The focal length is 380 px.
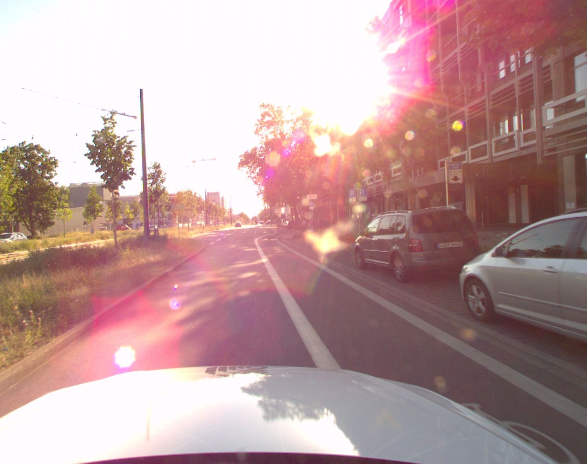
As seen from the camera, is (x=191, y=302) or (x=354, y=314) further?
(x=191, y=302)

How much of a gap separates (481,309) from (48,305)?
7.12 metres

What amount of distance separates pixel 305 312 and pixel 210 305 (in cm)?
177

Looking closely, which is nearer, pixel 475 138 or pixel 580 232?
pixel 580 232

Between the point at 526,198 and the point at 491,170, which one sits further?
the point at 526,198

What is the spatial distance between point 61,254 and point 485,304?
12846 mm

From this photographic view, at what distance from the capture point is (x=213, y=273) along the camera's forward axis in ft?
37.7

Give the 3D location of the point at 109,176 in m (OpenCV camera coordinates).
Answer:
(-7.50, -2.20, 14.35)

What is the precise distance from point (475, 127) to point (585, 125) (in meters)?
12.7

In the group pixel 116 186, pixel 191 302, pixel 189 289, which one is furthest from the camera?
pixel 116 186

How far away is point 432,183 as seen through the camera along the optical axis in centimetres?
2271

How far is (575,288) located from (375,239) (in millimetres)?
6391

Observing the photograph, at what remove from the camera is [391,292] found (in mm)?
8510

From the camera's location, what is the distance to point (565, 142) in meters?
16.6

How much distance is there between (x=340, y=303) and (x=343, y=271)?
4.70 m

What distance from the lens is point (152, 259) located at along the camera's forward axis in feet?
45.2

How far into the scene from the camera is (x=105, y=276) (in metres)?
9.62

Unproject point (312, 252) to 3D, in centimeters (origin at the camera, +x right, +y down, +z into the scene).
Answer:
(76, 98, 1866)

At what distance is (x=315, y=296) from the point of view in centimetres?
801

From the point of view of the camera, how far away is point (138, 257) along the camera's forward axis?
1421cm

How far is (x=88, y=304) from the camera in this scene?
650 cm

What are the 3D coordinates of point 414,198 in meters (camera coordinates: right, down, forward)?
(9.73, -2.81, 33.99)

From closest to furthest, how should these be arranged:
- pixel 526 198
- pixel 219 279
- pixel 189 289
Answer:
pixel 189 289
pixel 219 279
pixel 526 198
